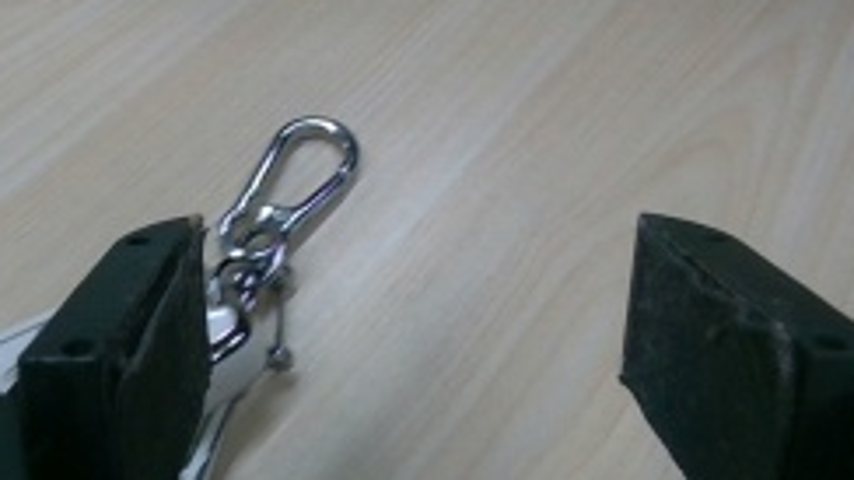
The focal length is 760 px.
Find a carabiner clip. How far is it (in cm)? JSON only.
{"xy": [264, 225], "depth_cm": 17.6}
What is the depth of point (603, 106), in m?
0.206
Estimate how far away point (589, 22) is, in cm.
22.4
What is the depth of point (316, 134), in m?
0.195
